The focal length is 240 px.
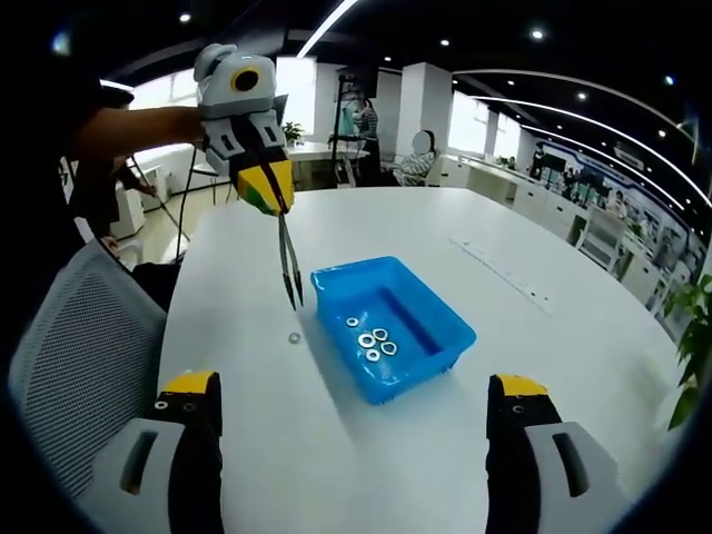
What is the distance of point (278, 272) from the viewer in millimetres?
367

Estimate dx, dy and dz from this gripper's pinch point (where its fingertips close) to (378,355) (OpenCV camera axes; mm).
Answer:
(19, 28, 117)

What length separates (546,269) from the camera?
0.45 m

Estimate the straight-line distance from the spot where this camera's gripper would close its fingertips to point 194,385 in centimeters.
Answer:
9.2

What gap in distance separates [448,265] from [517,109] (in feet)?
21.90

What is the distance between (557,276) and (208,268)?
765 millimetres

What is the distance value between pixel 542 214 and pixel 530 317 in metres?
2.32

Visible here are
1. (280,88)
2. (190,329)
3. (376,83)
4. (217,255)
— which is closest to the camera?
(190,329)

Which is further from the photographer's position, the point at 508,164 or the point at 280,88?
the point at 508,164

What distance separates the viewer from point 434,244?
0.49m

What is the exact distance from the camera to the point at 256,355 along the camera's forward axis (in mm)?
232

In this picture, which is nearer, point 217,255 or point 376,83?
point 217,255

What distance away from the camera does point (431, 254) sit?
452 mm

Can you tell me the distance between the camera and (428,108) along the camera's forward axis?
3.38 meters

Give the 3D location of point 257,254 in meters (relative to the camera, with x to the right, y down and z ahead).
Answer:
(-0.185, -0.033, 0.408)

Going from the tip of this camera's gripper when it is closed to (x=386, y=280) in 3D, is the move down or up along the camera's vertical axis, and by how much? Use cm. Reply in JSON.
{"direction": "up", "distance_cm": 4.9}

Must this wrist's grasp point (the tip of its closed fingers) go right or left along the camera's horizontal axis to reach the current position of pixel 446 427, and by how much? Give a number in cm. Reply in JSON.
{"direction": "right", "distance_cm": 8.0}

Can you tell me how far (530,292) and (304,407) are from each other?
432 millimetres

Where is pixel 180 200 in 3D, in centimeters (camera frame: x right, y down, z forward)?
(-299.1, -120.9, 302.5)

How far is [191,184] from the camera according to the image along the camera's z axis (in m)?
3.26

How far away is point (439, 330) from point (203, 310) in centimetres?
31.1

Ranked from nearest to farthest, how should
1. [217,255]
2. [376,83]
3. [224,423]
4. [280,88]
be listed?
[224,423], [217,255], [376,83], [280,88]

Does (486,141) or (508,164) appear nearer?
(508,164)

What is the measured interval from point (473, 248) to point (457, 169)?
2.97 metres

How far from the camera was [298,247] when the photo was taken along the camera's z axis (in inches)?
17.20

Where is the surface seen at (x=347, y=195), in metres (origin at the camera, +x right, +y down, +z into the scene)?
(-0.033, -0.255, 0.752)

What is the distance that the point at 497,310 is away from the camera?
1.051ft
